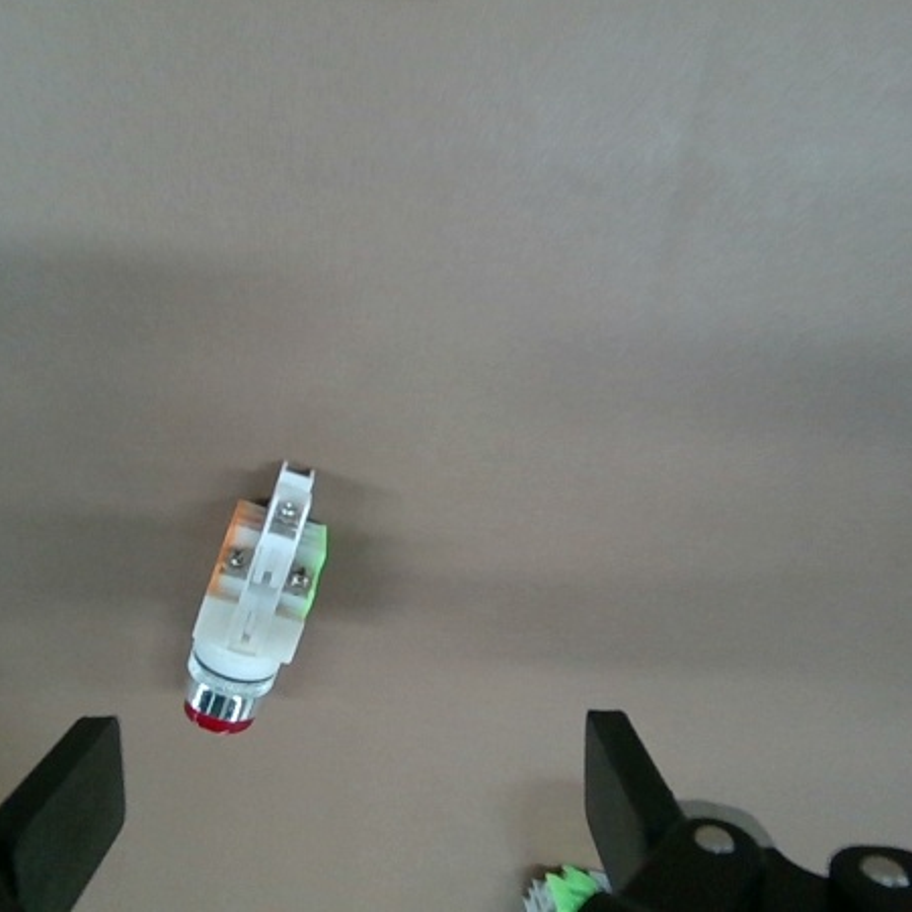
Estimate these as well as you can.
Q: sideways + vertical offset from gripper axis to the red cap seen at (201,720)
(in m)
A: left 0.05 meters, down 0.03 meters
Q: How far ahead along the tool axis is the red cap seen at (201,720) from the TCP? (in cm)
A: 7 centimeters
